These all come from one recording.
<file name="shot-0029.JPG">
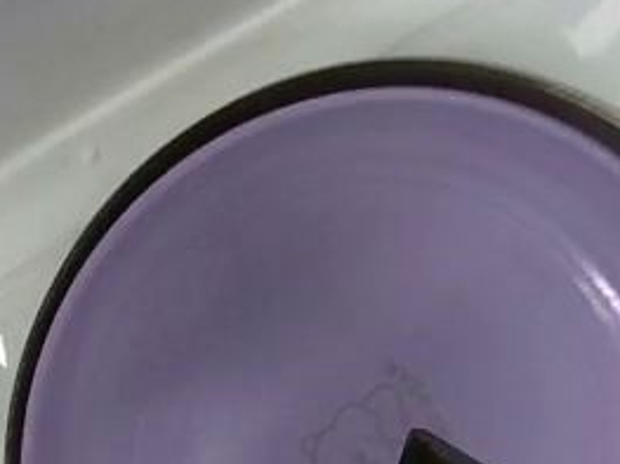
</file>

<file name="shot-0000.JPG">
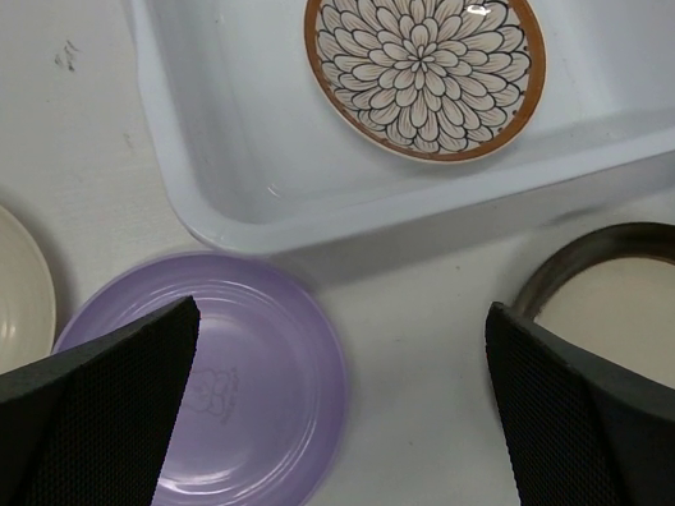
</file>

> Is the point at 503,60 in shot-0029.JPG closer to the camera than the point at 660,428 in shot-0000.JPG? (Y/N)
N.
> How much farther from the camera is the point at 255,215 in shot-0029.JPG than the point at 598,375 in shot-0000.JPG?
0.157 m.
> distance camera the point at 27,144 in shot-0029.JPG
Roughly 0.279 m.
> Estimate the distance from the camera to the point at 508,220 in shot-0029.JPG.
Roughly 0.256 m.
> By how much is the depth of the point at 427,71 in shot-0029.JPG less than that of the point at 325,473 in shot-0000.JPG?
0.096 m.
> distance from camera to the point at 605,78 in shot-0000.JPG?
Roughly 0.454 m.
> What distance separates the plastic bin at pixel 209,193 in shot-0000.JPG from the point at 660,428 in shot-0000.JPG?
Roughly 0.225 m.
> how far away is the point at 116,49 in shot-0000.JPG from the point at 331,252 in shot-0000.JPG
Roughly 0.231 m.
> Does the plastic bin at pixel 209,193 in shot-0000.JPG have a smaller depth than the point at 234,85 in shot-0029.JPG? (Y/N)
Y.
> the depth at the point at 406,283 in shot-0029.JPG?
Roughly 0.259 m.
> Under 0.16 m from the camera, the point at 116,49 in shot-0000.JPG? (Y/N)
N.
